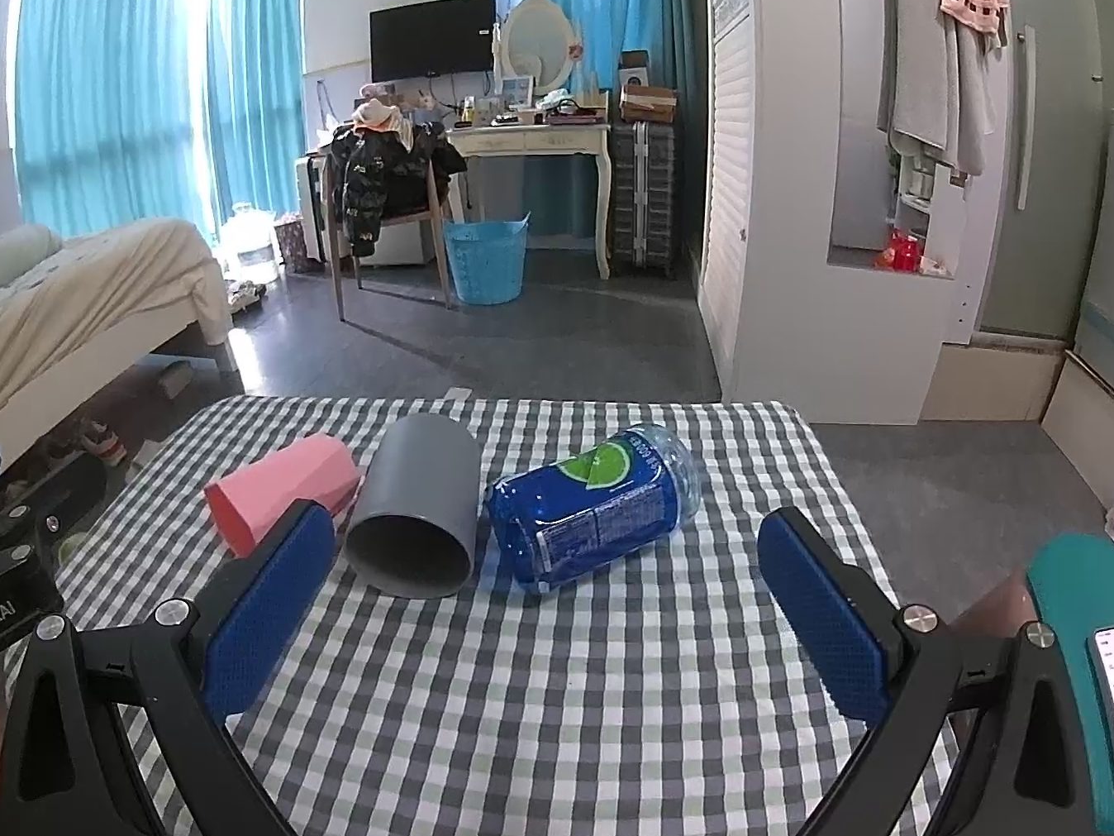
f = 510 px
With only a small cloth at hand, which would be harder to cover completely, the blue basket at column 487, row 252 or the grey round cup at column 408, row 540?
The blue basket.

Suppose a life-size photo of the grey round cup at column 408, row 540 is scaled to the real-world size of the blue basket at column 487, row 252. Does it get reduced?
No.

